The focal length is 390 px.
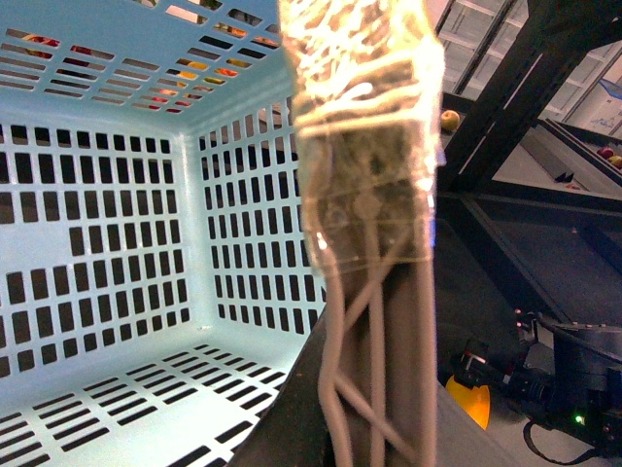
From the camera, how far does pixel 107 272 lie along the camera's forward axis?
12.09 inches

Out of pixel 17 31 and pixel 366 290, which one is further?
pixel 17 31

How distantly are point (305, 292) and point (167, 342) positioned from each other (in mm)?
137

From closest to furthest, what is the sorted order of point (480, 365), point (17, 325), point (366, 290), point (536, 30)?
point (366, 290) < point (17, 325) < point (480, 365) < point (536, 30)

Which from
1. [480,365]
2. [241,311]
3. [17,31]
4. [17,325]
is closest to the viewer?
[17,31]

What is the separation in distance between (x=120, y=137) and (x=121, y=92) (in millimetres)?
43

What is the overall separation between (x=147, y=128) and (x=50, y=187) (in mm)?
90

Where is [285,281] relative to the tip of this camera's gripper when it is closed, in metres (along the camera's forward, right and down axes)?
(0.202, -0.033, 0.023)

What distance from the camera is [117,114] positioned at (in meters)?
0.306

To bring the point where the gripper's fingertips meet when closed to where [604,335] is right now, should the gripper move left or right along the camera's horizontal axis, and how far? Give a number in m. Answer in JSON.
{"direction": "right", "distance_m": 0.262}

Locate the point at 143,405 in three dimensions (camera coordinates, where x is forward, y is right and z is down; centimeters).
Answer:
(24.5, -11.2, 11.7)

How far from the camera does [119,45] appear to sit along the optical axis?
0.219 metres

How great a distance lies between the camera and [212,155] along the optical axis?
0.337 m

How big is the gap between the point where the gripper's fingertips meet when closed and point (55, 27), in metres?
0.214

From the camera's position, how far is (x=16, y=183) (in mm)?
260

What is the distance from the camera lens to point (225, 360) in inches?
11.86

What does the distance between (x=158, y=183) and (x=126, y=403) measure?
0.582 feet

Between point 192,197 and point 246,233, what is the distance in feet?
0.211

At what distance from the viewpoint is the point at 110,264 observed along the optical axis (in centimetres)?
31.0

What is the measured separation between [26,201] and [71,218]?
31 millimetres

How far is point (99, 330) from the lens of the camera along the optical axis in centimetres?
29.6

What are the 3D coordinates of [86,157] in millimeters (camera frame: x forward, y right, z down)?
(307, -183, -53)

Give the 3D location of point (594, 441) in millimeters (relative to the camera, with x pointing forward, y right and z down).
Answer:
(364, 264, 209)

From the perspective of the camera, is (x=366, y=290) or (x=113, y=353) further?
(x=113, y=353)

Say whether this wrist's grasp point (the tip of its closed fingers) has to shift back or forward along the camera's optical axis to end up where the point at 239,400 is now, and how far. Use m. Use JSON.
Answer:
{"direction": "forward", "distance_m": 0.146}

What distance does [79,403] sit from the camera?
256 millimetres

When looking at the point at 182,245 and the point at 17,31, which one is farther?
the point at 182,245
